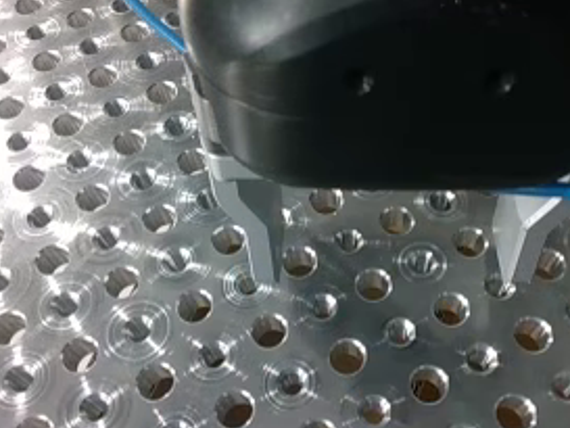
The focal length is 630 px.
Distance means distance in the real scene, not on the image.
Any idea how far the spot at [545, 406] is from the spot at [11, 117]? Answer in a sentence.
The distance of the spot at [545, 406] from the spot at [11, 117] is about 16.9 centimetres.
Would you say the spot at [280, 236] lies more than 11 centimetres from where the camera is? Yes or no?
Yes
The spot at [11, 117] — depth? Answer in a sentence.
Along the camera's viewing axis, the spot at [11, 117] is 19.9 centimetres out.
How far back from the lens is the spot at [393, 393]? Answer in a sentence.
The camera depth at the spot at [393, 393] is 14.4 centimetres.
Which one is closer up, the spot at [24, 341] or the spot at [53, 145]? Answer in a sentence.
When the spot at [24, 341] and the spot at [53, 145] are compared by distance to the camera, the closer is the spot at [24, 341].
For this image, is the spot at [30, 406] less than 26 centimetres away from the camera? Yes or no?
Yes
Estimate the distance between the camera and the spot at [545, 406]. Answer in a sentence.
Looking through the camera, the spot at [545, 406] is about 13.9 centimetres away.
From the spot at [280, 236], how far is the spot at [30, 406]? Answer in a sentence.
The 3D distance between the spot at [280, 236] and the spot at [30, 406] comes to 6.9 centimetres.
